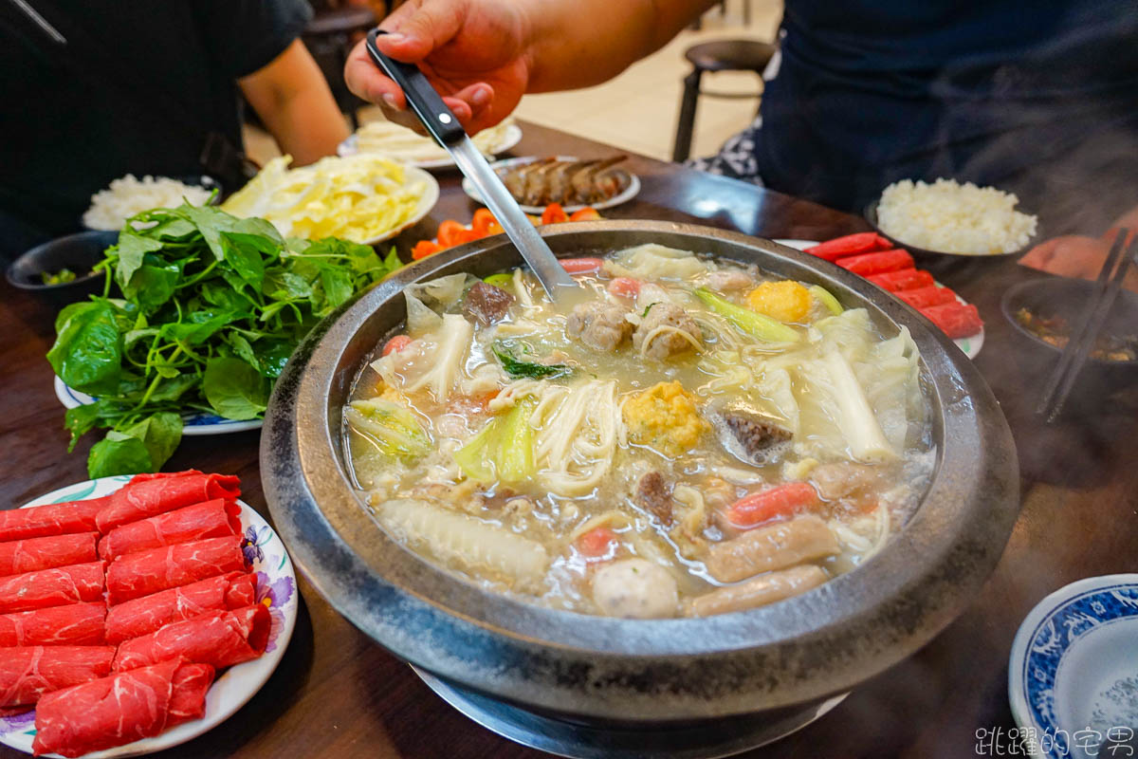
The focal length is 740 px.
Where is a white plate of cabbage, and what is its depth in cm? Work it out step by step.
Pixel: (338, 197)
Edge pixels: (222, 204), (436, 197)
Apparent size = √((436 − 222)² + (204 − 197)²) = 214 px
Real size ≈ 18.6 cm
Distance from the camera = focal length × real size ÷ apparent size = 740 × 18.6 ÷ 214 = 64.3 cm
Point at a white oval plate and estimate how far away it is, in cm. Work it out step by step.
Pixel: (961, 342)
Edge pixels: (772, 241), (983, 346)
Apparent size = √((983 − 772)² + (346 − 241)²) = 236 px
Real size ≈ 15.3 cm
Distance from the camera = focal length × real size ÷ apparent size = 740 × 15.3 ÷ 236 = 48.0 cm
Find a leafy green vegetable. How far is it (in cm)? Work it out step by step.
Pixel: (194, 324)
Edge pixels: (64, 416), (393, 249)
Apparent size = √((393 − 64)² + (416 − 249)²) = 369 px
Real size ≈ 22.6 cm
Distance from the camera = focal length × real size ÷ apparent size = 740 × 22.6 ÷ 369 = 45.3 cm
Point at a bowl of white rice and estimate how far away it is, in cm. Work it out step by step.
Pixel: (951, 217)
Edge pixels: (865, 211), (1037, 229)
Apparent size = √((1037 − 865)² + (229 − 211)²) = 173 px
Real size ≈ 13.9 cm
Distance from the camera = focal length × real size ÷ apparent size = 740 × 13.9 ÷ 173 = 59.5 cm
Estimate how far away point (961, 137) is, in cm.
64.5
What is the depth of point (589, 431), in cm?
36.0
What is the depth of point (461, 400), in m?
0.38
